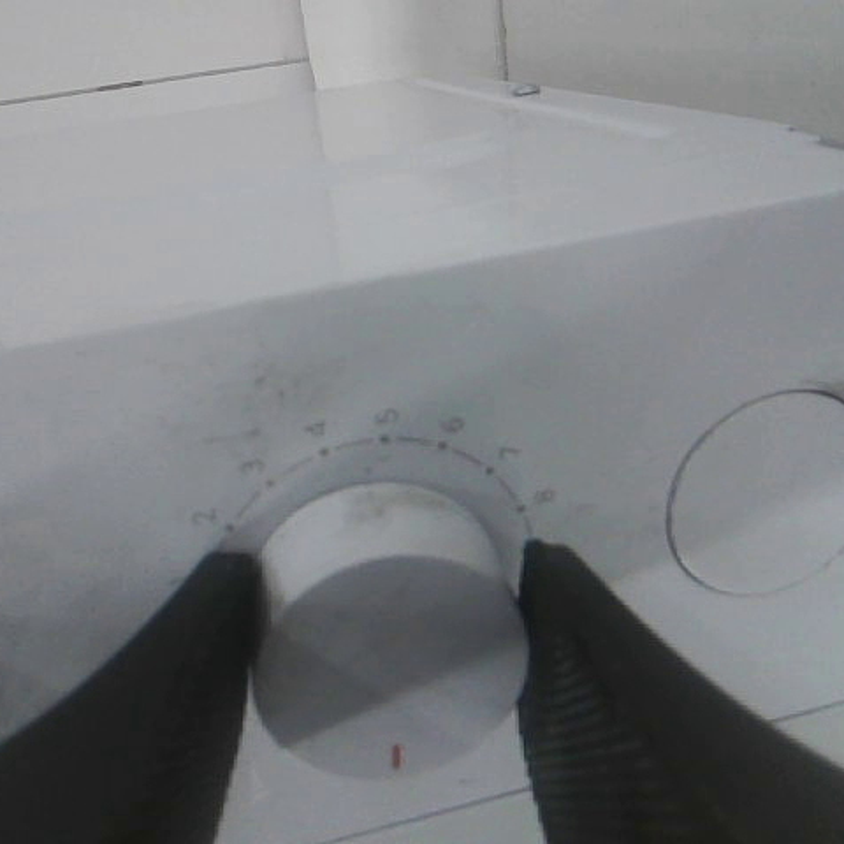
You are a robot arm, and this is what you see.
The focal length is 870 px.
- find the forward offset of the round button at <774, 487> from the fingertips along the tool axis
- I'd say 0.7 inches.
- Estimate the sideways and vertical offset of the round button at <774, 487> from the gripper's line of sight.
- Translate 2.4 inches right and 0.4 inches up.
